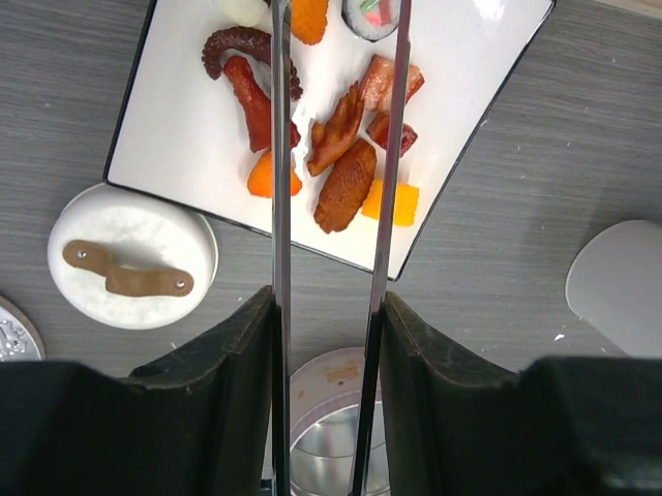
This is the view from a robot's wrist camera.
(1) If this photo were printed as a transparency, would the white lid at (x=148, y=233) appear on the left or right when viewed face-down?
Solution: right
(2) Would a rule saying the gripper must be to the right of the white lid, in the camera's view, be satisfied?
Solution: yes
